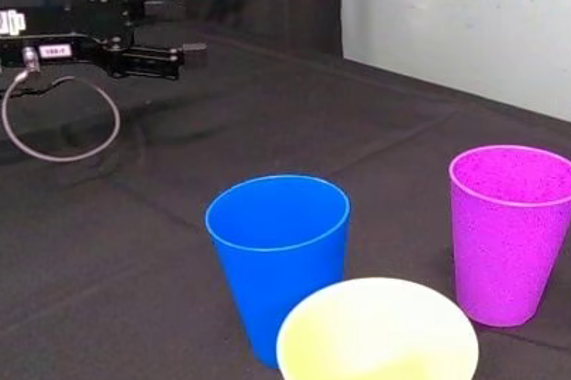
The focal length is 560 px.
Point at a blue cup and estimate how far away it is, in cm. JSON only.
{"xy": [277, 227], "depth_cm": 28.4}
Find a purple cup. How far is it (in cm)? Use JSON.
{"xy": [495, 254], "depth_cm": 26.5}
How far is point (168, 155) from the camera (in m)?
0.488
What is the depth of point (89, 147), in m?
0.504
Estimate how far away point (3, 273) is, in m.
0.350
